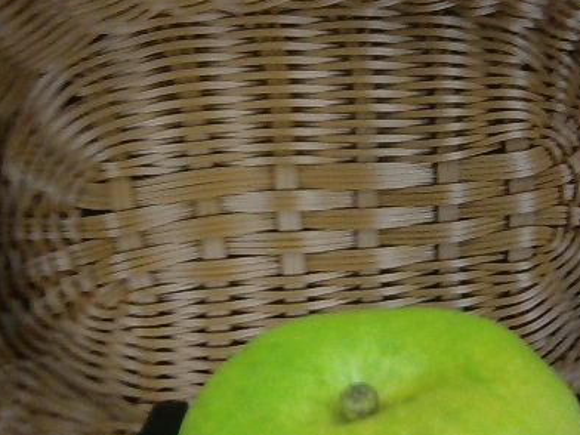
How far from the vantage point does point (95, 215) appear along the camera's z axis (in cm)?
26.7

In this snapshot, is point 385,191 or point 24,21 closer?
point 24,21

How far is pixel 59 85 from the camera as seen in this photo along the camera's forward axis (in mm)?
260

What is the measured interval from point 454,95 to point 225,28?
98mm

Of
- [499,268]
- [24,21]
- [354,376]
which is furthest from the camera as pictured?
[499,268]

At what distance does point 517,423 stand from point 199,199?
16.2cm

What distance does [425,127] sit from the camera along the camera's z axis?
0.924 ft

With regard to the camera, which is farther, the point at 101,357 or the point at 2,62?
the point at 101,357

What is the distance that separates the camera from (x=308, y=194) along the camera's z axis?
0.274 m

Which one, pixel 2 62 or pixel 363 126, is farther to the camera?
pixel 363 126

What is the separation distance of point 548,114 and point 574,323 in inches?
3.71

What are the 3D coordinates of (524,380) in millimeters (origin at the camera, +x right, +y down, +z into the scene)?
(50, 35, 147)

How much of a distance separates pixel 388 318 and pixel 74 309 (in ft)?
0.475

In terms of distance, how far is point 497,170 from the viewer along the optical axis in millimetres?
290

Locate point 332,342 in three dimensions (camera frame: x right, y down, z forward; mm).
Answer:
(10, 29, 161)

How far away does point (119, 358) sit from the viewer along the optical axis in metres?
0.268

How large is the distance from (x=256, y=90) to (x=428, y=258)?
0.100 meters

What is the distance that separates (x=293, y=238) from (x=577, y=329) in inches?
5.43

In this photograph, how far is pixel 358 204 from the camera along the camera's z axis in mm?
280

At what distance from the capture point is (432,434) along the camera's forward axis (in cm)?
13.7

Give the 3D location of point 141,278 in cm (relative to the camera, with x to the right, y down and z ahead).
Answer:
(-5.7, 2.3, 26.9)

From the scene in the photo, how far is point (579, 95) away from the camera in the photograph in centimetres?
29.4

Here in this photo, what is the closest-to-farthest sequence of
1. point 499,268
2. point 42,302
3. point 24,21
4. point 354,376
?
1. point 354,376
2. point 24,21
3. point 42,302
4. point 499,268
